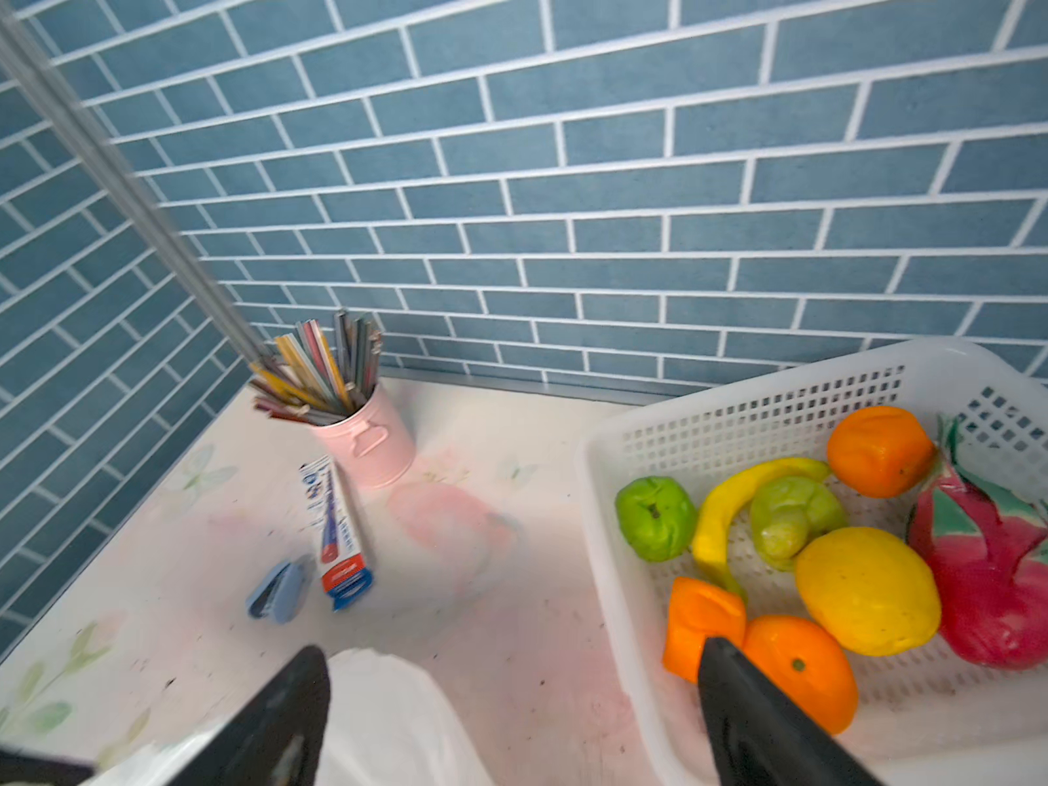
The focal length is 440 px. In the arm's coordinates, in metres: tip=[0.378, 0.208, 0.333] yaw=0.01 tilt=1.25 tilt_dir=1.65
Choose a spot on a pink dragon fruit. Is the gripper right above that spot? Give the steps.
Pink dragon fruit: at (997, 579)
Spot straight below the gripper: below the image
Offset right in the image ≈ 0.274 m
Offset up in the image ≈ 0.096 m
Image right, in the arm's axes = (cos(yaw), sin(yaw)) = (cos(0.01), sin(0.01)) = (1.000, 0.010)
Image up, in the arm's axes = (-sin(yaw), cos(yaw)) = (-0.010, 1.000)
Move = offset right × image right + offset up × image up = 0.274 × (1.000, 0.010) + 0.096 × (-0.010, 1.000) = (0.273, 0.099) m
Target = tip + move = (0.378, 0.208) + (0.273, 0.099) = (0.651, 0.307) m
Distance to move = √(0.273² + 0.099²) = 0.290 m
Lined up (within 0.02 m)? 0.290 ≥ 0.02, so no
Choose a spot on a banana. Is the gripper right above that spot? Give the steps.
Banana: at (745, 498)
Spot straight below the gripper: below the image
Offset right in the image ≈ 0.167 m
Offset up in the image ≈ 0.202 m
Image right, in the arm's axes = (cos(yaw), sin(yaw)) = (cos(0.01), sin(0.01)) = (1.000, 0.010)
Image up, in the arm's axes = (-sin(yaw), cos(yaw)) = (-0.010, 1.000)
Move = offset right × image right + offset up × image up = 0.167 × (1.000, 0.010) + 0.202 × (-0.010, 1.000) = (0.165, 0.204) m
Target = tip + move = (0.378, 0.208) + (0.165, 0.204) = (0.543, 0.412) m
Distance to move = √(0.165² + 0.204²) = 0.262 m
Lined up (within 0.02 m)? 0.262 ≥ 0.02, so no
